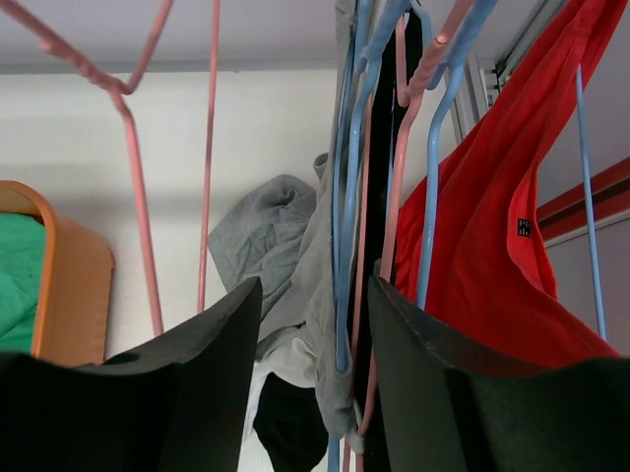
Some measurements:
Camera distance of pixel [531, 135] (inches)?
12.5 in

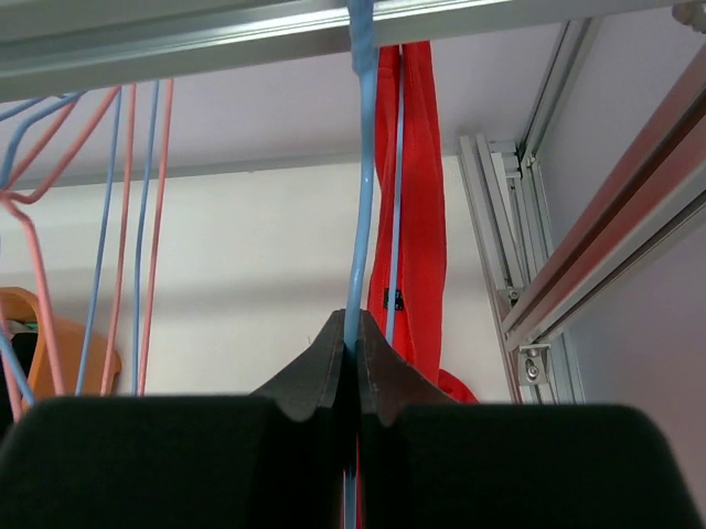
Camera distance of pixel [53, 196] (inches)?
29.3 in

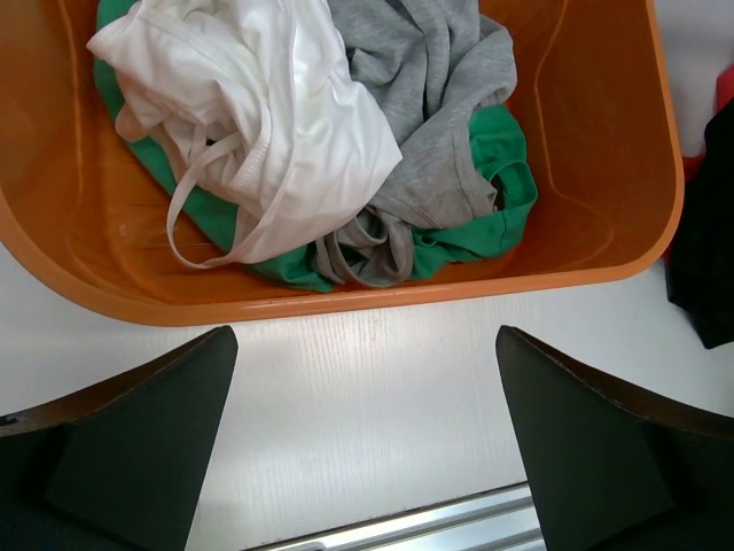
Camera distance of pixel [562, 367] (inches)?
4.0 in

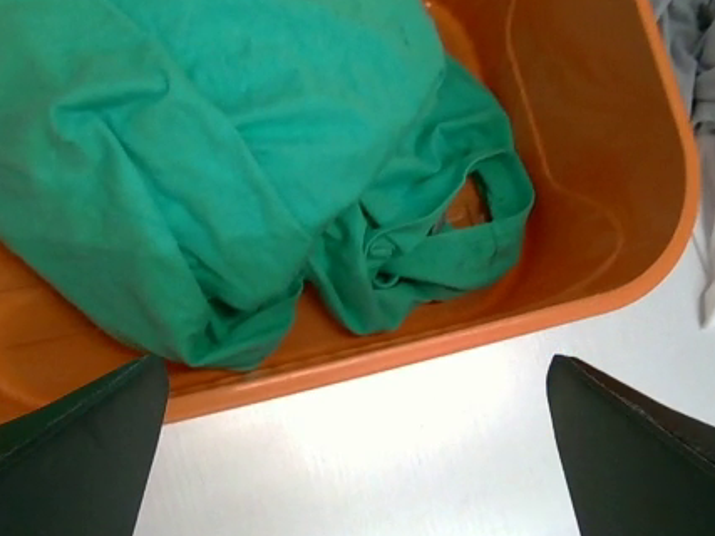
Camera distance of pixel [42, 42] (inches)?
12.9 in

